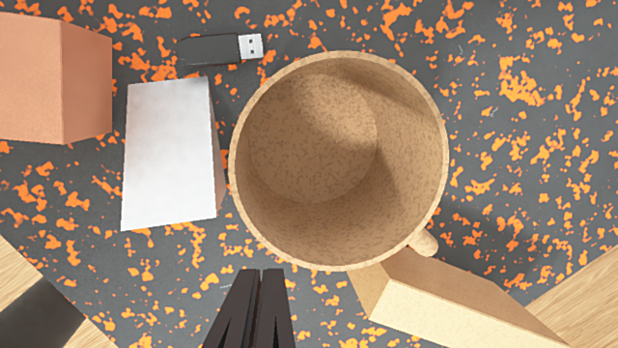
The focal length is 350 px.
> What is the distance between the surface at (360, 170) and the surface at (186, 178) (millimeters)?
96
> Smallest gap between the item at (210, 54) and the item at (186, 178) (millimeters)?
5
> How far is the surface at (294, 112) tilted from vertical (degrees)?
90
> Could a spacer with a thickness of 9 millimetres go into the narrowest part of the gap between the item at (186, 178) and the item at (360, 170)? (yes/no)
yes
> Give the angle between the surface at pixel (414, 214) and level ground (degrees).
90
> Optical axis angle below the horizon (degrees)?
75
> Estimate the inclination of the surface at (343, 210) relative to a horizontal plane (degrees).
88
